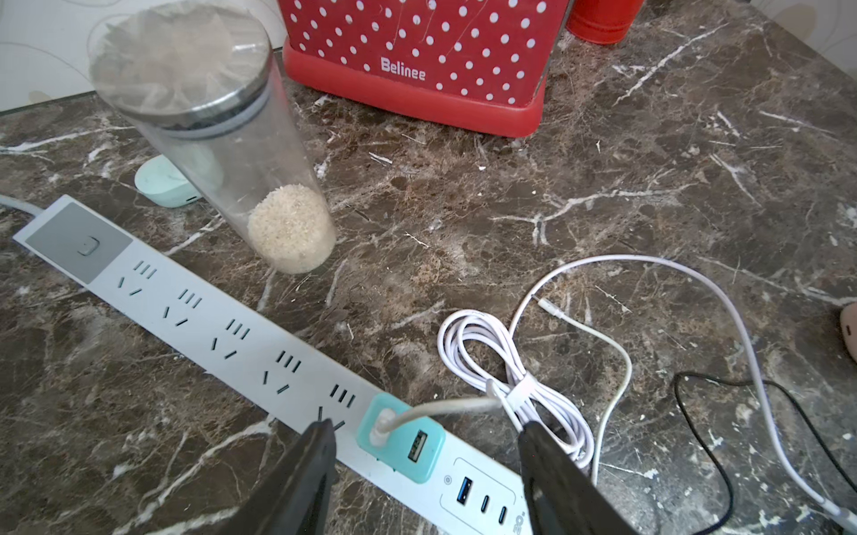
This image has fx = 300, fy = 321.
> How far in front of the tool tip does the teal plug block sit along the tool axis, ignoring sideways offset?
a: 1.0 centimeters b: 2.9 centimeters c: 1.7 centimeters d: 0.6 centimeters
b: 2.9 centimeters
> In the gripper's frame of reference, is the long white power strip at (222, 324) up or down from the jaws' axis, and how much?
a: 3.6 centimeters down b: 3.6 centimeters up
a: 3.6 centimeters down
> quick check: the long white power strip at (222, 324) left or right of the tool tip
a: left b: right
a: left
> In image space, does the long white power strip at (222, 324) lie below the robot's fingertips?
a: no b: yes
a: no
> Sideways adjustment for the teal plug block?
1.0 centimeters left
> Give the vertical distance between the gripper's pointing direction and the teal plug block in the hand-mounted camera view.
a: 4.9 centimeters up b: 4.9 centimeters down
b: 4.9 centimeters down
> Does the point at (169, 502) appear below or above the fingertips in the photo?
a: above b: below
b: below
